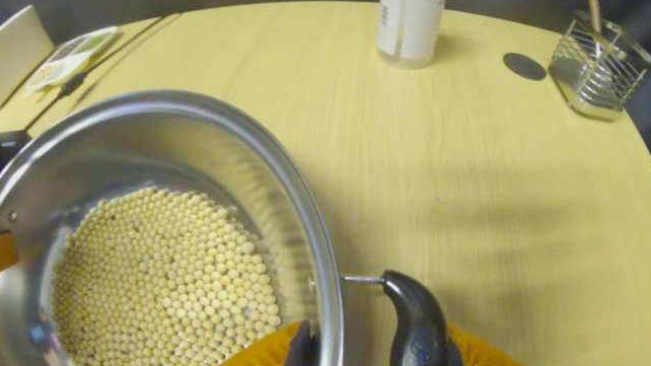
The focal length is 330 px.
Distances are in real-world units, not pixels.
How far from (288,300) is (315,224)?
74mm

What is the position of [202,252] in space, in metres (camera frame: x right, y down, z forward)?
(-0.084, 0.052, 0.204)

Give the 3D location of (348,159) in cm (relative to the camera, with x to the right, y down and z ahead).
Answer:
(1.7, -2.0, 25.0)

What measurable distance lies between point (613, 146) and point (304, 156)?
322mm

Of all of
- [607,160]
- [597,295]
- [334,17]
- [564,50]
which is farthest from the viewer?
[334,17]

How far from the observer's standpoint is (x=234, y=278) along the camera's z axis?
0.192 metres

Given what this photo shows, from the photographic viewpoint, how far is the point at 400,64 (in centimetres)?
31.2

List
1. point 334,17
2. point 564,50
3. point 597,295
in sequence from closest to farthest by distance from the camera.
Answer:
point 597,295 < point 564,50 < point 334,17

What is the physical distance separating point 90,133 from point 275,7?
36.4cm

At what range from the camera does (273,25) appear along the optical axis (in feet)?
1.267

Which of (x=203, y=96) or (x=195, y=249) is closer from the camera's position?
(x=203, y=96)

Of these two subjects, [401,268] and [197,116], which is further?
[401,268]

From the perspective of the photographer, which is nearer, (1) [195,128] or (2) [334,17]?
(1) [195,128]

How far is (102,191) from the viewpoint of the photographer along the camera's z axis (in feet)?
0.716

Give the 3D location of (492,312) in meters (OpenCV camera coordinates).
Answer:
(0.104, 0.093, 0.171)

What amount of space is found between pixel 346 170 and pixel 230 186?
88mm

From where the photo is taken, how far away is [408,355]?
0.327 feet

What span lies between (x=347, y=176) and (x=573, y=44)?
0.996 ft

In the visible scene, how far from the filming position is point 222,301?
184 millimetres

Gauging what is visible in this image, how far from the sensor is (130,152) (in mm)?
203

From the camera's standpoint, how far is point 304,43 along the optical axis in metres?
0.354

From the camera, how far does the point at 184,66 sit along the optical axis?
0.346 m

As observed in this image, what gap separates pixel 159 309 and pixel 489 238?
0.233m
